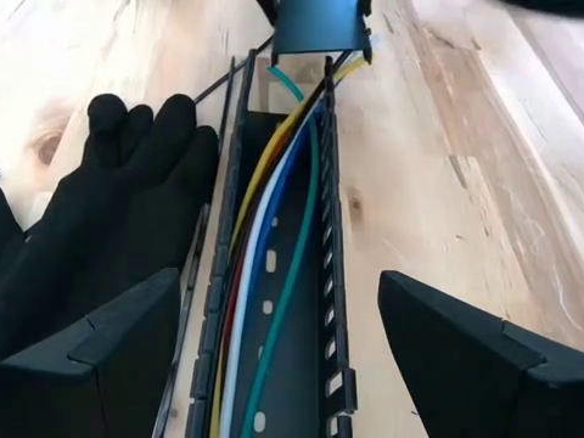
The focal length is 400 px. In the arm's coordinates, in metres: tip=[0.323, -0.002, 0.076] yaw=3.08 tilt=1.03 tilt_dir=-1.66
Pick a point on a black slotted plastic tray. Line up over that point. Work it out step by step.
Black slotted plastic tray: at (301, 408)
Where the gripper would land: (267, 375)
Offset right in the image ~ 0.013 m
Offset up in the image ~ -0.012 m
Image right, in the arm's axes = (cos(yaw), sin(yaw)) = (cos(3.08), sin(3.08)) = (-0.998, 0.062)
Image up, in the arm's axes = (-sin(yaw), cos(yaw)) = (-0.062, -0.998)
Move = offset right * image right + offset up * image up = 0.013 * (-0.998, 0.062) + (-0.012) * (-0.062, -0.998) = (-0.012, 0.013) m
New position = tip + move = (0.323, -0.002) + (-0.012, 0.013) = (0.311, 0.011) m
Distance to move = sqrt((-0.012)**2 + 0.013**2) = 0.018 m
Already lined up (within 0.02 m)? 0.018 < 0.02, so yes
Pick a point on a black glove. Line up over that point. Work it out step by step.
Black glove: at (39, 275)
Where the gripper would land: (267, 375)
Offset right in the image ~ -0.098 m
Offset up in the image ~ 0.035 m
Image right, in the arm's axes = (cos(yaw), sin(yaw)) = (cos(3.08), sin(3.08)) = (-0.998, 0.062)
Image up, in the arm's axes = (-sin(yaw), cos(yaw)) = (-0.062, -0.998)
Move = offset right * image right + offset up * image up = -0.098 * (-0.998, 0.062) + 0.035 * (-0.062, -0.998) = (0.096, -0.041) m
New position = tip + move = (0.323, -0.002) + (0.096, -0.041) = (0.419, -0.043) m
Distance to move = sqrt(0.096**2 + (-0.041)**2) = 0.104 m
Already lined up (within 0.02 m)? 0.104 >= 0.02, so no
